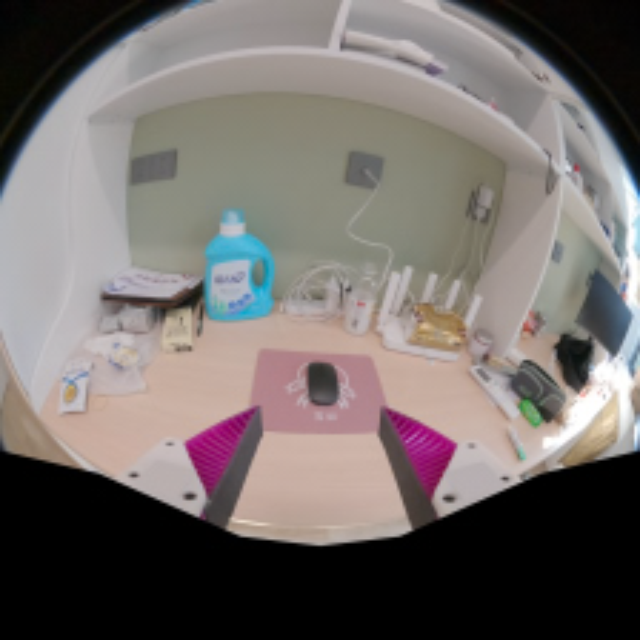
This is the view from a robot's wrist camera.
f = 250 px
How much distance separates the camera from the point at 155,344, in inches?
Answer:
18.9 inches.
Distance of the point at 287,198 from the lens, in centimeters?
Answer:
About 58.8 centimeters from the camera.
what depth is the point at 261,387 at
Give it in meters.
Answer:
Its depth is about 0.459 meters.
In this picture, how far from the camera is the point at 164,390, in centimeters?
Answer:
39.9 centimeters.
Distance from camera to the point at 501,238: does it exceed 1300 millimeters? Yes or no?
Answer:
No
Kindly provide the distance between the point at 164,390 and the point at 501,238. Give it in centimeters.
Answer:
Looks like 97.7 centimeters.
